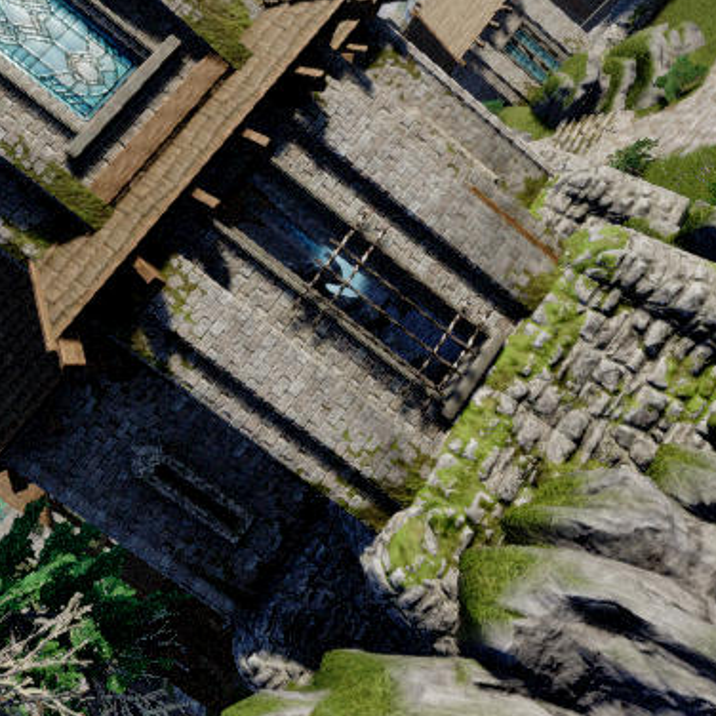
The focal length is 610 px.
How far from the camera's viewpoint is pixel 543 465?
1005 centimetres

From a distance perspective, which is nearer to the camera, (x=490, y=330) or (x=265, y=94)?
(x=265, y=94)

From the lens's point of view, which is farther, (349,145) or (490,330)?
(490,330)

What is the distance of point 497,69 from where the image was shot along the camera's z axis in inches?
1209

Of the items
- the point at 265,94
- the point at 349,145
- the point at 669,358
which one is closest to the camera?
the point at 265,94

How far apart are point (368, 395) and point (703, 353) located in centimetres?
558

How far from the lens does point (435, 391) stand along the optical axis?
32.6 feet

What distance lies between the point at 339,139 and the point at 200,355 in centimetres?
408

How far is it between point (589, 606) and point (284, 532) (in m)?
6.10

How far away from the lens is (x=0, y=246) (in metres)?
8.53

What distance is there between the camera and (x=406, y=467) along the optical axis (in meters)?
9.81

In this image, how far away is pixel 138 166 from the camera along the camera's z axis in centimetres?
878

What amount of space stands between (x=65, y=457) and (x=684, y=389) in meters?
10.9

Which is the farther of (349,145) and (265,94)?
(349,145)

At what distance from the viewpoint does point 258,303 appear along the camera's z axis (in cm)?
937

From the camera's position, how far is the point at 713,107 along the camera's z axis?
67.4ft

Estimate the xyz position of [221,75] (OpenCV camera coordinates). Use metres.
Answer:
(-2.18, -4.50, 9.15)

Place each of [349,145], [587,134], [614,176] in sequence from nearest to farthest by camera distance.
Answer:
[349,145], [614,176], [587,134]

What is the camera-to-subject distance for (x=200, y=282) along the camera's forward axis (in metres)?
8.92

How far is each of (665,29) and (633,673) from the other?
2699cm

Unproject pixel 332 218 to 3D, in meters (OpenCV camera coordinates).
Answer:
(-0.45, -2.32, 9.76)

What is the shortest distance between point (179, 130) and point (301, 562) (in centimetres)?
831

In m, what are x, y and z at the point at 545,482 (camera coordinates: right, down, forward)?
(2.87, 1.89, 9.97)
